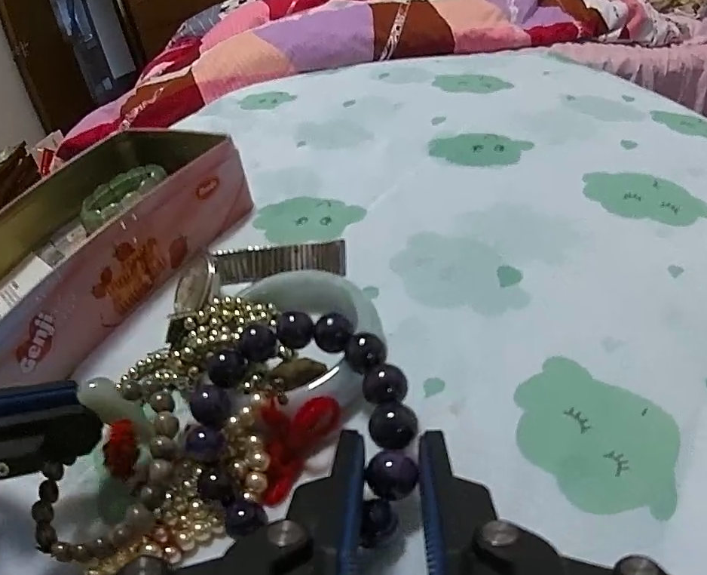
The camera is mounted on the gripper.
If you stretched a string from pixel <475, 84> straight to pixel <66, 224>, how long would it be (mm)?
The distance is about 352 millimetres.
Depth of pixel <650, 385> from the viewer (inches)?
Close to 5.1 inches.
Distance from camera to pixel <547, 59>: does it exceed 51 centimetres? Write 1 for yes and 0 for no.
0
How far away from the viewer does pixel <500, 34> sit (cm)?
Pixel <500, 34> sits about 94.2 centimetres away.
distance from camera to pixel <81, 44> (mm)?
Looks like 3421 millimetres.
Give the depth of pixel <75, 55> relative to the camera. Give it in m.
Somewhere near 3.300 metres.
